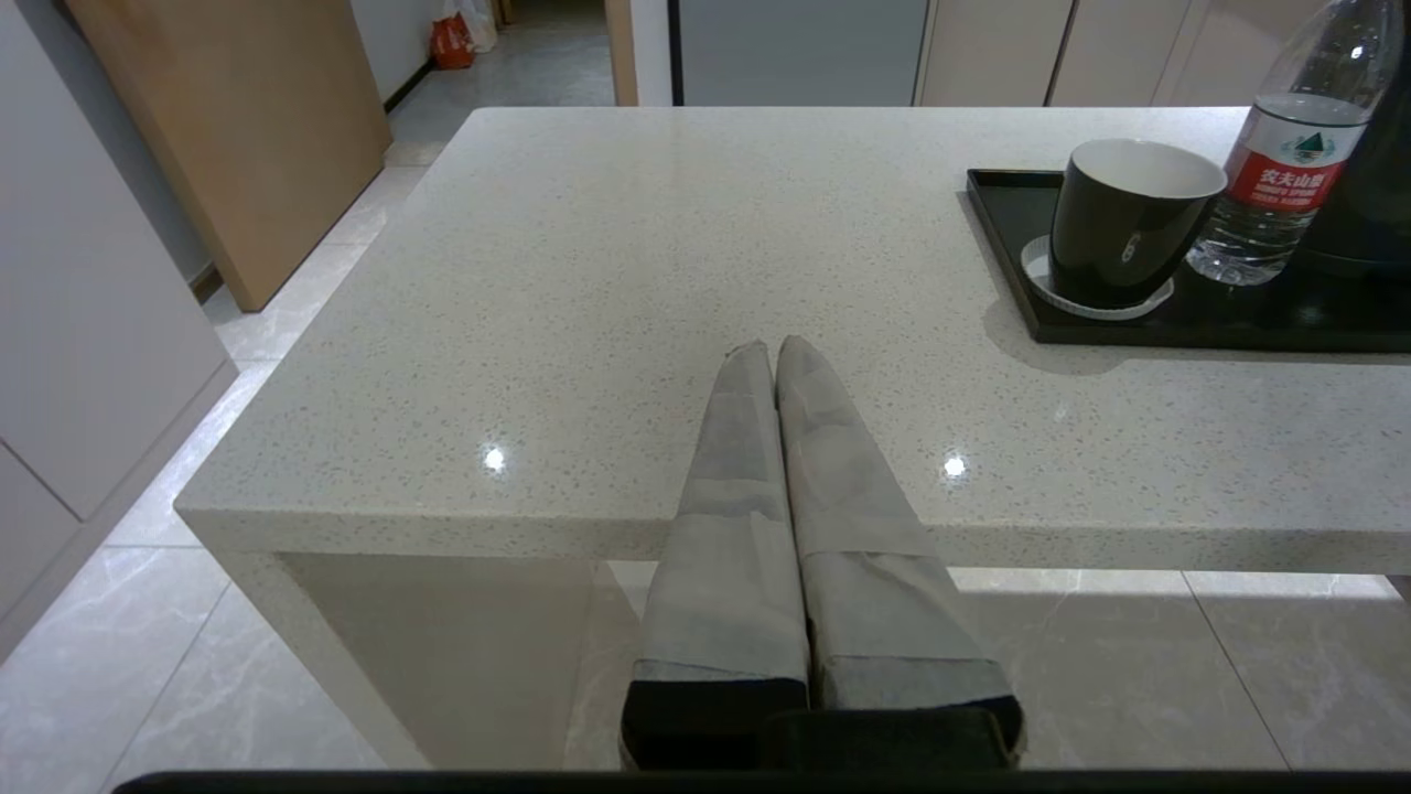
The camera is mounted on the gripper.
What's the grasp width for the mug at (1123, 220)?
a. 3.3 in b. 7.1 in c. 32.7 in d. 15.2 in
a
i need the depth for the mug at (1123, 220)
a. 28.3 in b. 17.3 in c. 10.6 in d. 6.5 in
b
